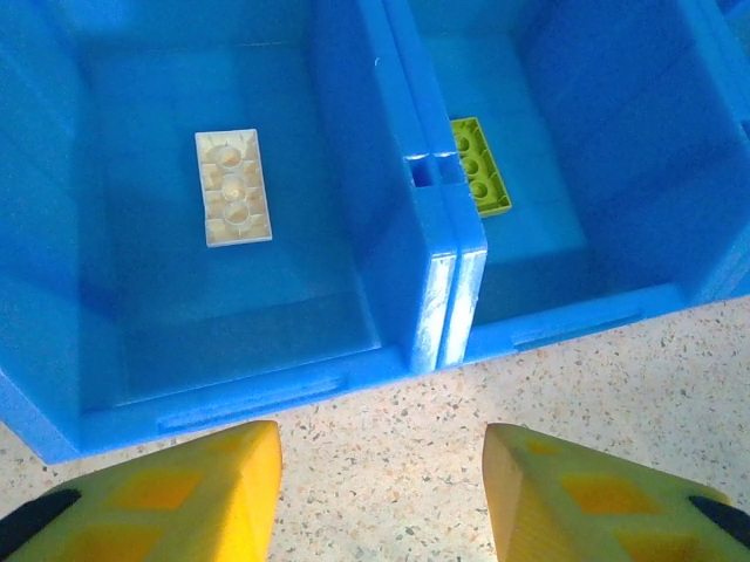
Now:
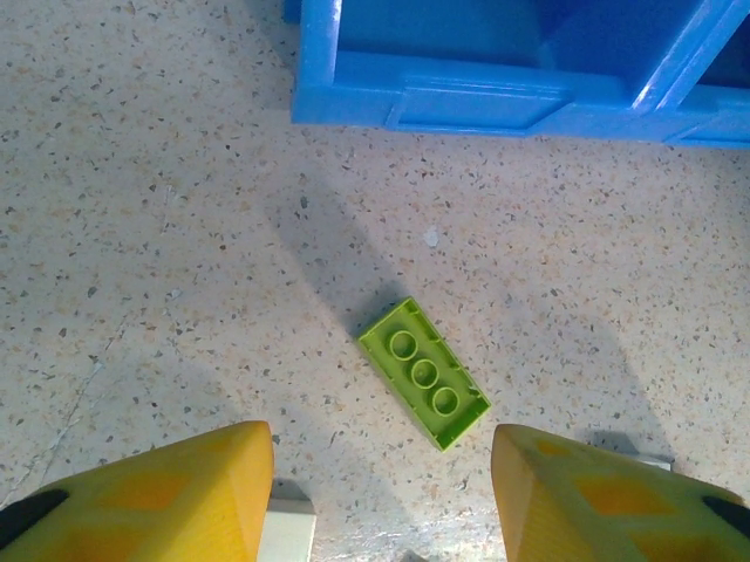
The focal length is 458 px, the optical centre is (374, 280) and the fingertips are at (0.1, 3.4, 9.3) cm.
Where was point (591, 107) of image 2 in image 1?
[372, 382]
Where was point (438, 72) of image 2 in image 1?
[197, 404]
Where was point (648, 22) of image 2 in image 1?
[402, 298]
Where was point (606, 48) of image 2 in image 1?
[389, 315]
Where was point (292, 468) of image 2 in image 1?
out of view
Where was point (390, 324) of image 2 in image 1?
out of view
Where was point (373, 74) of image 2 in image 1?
[121, 426]
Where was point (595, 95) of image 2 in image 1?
[372, 373]
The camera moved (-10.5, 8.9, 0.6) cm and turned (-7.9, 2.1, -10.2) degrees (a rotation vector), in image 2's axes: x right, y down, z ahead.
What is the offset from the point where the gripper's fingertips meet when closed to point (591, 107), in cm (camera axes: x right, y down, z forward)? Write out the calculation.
In image 1: (372, 382)
Lens distortion: small
Without the rotation = (372, 382) rotated by (7.9, -2.1, 10.2) degrees = (343, 314)
Parallax in x = 343 - 591 = -248 px
Pixels from centre = 343 - 374 = -31 px
Depth = (focal length * move right - pixels from centre * move ahead) / parallax = (458 * (-10.5) - (-31) * 0.6) / (-248) = (-4809 - (-18.6)) / (-248) = -4790.4 / (-248) = 19.3 cm
Right of the camera = (x - centre x) * depth / focal length = (591 - 374) * 19.3 / 458 = 9.1 cm
Down from the camera = (y - centre y) * depth / focal length = (107 - 280) * 19.3 / 458 = -7.3 cm
Offset = (right, down, depth) - fingertips = (9.1, -7.3, 19.3) - (0.1, 3.4, 9.3) = (9.0, -10.7, 10.0) cm
Between the fingers? no
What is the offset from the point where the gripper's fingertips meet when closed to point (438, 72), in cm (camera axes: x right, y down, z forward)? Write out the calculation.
In image 1: (197, 404)
Lens distortion: small
Without the rotation = (197, 404) rotated by (7.9, -2.1, 10.2) degrees = (168, 306)
Parallax in x = 168 - 438 = -270 px
Pixels from centre = 168 - 374 = -206 px
Depth = (focal length * move right - pixels from centre * move ahead) / parallax = (458 * (-10.5) - (-206) * 0.6) / (-270) = (-4809 - (-123.6)) / (-270) = -4685.4 / (-270) = 17.4 cm
Right of the camera = (x - centre x) * depth / focal length = (438 - 374) * 17.4 / 458 = 2.4 cm
Down from the camera = (y - centre y) * depth / focal length = (72 - 280) * 17.4 / 458 = -7.9 cm
Offset = (right, down, depth) - fingertips = (2.4, -7.9, 17.4) - (0.1, 3.4, 9.3) = (2.3, -11.3, 8.1) cm
Between the fingers? no
